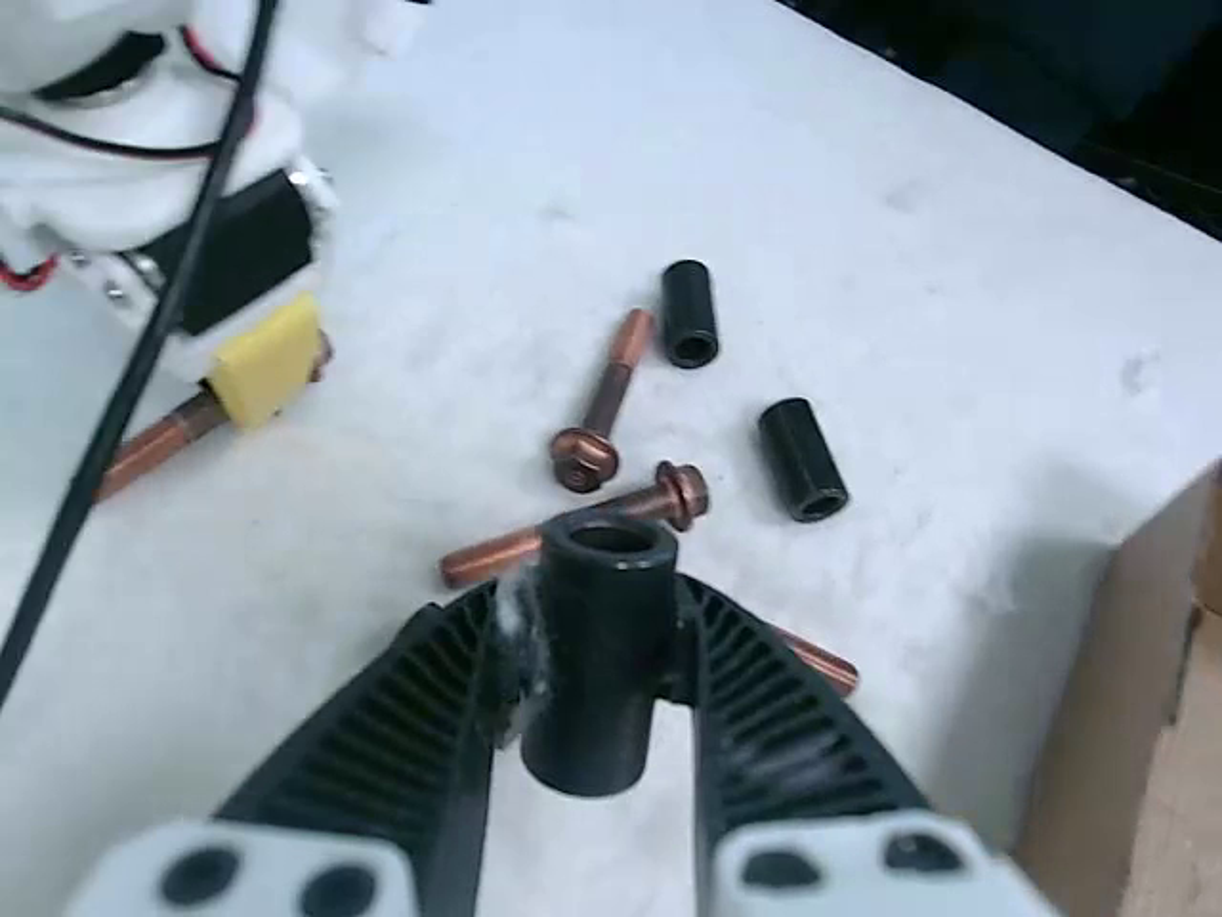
Question: How long is the sleeve in actual size?
Answer: ~4.3 cm

Question: distance camera the sleeve
Answer: ~11.6 cm

Question: How wide is the sleeve where the fingers would close on it?
Answer: ~2.1 cm

